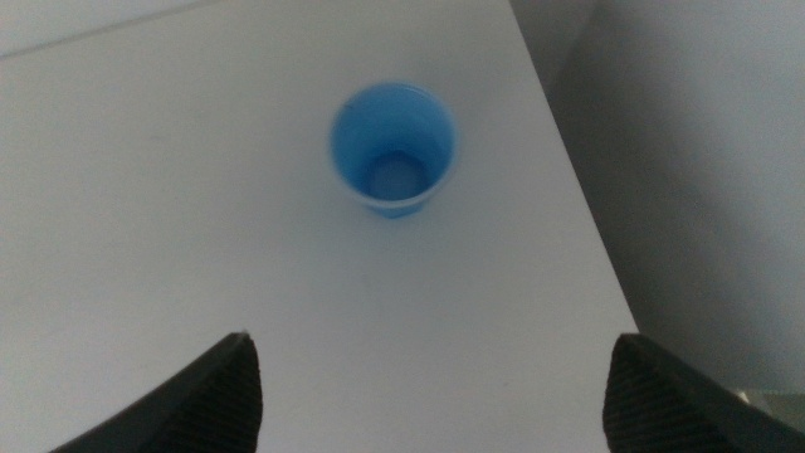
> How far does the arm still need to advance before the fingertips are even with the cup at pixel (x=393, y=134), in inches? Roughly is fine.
10 in
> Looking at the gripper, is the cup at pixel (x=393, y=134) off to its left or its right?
left
